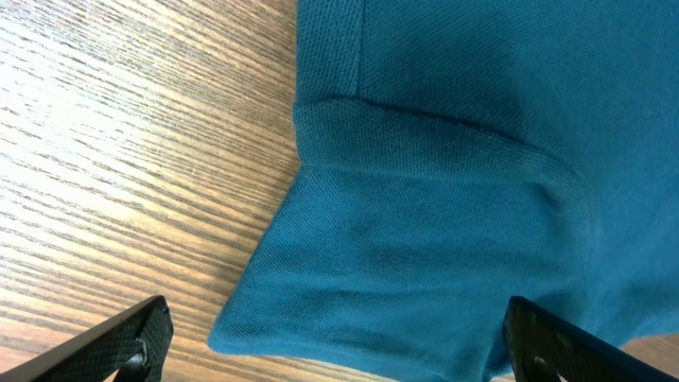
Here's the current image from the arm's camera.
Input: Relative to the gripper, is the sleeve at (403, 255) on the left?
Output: No
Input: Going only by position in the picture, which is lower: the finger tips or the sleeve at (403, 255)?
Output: In the picture, the finger tips appear lower than the sleeve at (403, 255).
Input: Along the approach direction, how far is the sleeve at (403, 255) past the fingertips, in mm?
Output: Looks like 57 millimeters.
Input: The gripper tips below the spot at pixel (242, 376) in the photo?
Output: No.
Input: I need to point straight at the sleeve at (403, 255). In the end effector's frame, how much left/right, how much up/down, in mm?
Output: Go 29 millimeters to the right and 22 millimeters down.
